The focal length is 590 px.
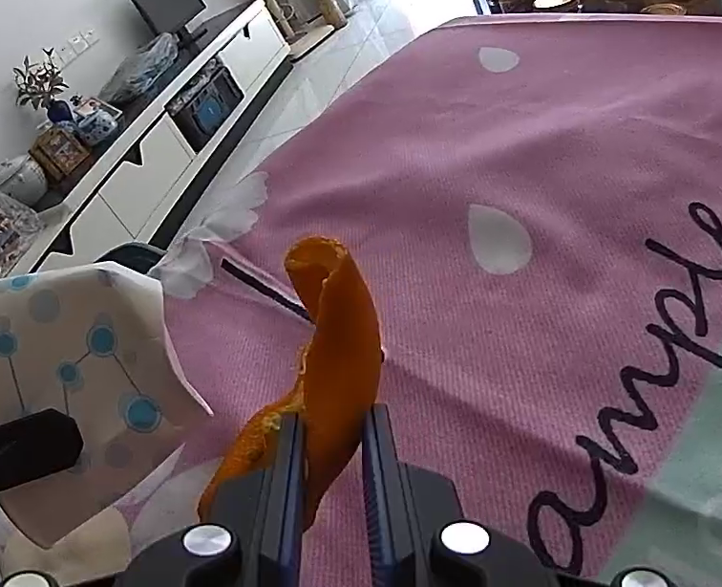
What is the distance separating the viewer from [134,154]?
189.2cm

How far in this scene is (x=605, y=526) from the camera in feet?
0.430

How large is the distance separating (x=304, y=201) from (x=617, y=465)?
0.203m

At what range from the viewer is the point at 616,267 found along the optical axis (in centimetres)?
18.7

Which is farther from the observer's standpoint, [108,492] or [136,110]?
[136,110]

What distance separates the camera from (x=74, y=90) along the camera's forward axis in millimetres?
2048

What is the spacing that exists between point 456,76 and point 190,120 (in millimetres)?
2010

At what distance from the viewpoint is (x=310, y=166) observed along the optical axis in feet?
1.034

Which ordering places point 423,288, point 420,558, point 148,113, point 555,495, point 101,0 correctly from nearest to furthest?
1. point 420,558
2. point 555,495
3. point 423,288
4. point 148,113
5. point 101,0

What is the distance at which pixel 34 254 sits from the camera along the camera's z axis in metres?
1.557

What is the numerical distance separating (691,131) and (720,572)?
0.175 metres

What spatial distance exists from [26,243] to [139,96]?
2.730 ft

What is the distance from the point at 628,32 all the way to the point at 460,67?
10.5 cm

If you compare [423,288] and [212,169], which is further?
[212,169]

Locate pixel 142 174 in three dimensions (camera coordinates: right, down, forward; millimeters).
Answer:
(-758, -415, 1919)

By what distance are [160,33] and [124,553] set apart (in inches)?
105.26

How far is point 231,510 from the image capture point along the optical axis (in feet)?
0.286

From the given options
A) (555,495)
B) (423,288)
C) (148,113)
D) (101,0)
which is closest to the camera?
(555,495)

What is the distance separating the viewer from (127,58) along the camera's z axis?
230.7 cm

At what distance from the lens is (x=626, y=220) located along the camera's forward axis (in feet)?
0.644

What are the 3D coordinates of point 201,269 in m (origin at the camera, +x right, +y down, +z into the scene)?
(-0.078, -0.012, 0.281)

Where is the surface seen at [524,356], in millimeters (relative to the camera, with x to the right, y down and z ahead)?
(51, 20, 179)

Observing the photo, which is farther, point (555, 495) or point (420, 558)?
point (555, 495)
